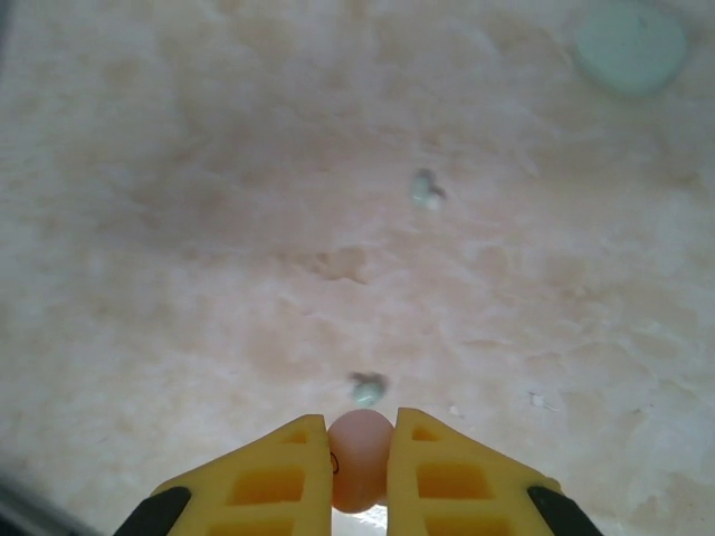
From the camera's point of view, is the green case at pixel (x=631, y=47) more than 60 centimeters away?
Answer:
Nope
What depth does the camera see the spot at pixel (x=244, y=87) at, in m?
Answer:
Approx. 0.383 meters
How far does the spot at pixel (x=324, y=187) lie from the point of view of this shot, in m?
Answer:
Approx. 0.341 meters
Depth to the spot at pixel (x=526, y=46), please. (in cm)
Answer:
Approx. 29.2 centimeters
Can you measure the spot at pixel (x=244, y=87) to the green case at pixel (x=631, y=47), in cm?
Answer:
Approx. 29.1 centimeters
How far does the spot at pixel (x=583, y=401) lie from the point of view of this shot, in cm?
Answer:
Approx. 25.7 centimeters
